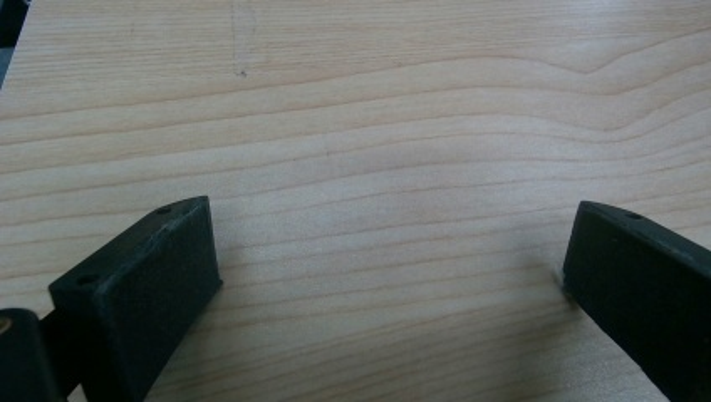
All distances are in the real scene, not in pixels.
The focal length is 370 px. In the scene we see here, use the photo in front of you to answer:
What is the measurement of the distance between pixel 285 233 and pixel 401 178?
3.8 cm

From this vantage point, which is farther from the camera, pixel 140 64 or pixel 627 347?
pixel 140 64

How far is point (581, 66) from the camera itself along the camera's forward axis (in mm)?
130

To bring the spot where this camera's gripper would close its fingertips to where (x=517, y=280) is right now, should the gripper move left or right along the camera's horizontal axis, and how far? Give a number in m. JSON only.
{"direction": "right", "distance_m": 0.034}

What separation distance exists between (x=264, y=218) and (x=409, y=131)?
2.10 inches

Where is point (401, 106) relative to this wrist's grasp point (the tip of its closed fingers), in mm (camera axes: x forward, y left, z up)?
(8, -6, 39)

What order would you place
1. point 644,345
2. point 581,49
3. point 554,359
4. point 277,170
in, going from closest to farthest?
point 644,345 → point 554,359 → point 277,170 → point 581,49

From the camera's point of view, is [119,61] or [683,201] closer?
[683,201]

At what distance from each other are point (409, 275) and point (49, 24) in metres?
0.162

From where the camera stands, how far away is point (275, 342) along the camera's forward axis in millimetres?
90

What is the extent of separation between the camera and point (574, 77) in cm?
12.8

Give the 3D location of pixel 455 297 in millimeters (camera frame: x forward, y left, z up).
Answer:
(95, -26, -25)

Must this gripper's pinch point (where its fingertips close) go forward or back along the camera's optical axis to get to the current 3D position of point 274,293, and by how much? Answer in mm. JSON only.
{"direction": "back", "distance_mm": 18}

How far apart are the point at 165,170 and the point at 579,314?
123mm

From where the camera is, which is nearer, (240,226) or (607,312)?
(607,312)

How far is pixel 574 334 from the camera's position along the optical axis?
0.091 m

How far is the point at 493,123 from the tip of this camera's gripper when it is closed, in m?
0.049

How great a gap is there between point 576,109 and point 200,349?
0.135 m

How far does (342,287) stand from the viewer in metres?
0.096

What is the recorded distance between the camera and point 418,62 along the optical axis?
0.131 meters

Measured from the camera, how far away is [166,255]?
0.220 feet

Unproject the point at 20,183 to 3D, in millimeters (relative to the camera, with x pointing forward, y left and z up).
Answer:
(108, 100, 5)

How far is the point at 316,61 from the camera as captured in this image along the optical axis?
0.428 ft

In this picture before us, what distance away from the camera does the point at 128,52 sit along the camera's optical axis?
131mm

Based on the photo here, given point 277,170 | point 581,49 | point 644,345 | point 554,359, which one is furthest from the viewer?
point 581,49

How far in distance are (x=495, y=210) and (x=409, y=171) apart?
27 millimetres

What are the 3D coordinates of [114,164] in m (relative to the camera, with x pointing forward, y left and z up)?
(0.111, 0.074, 0.011)
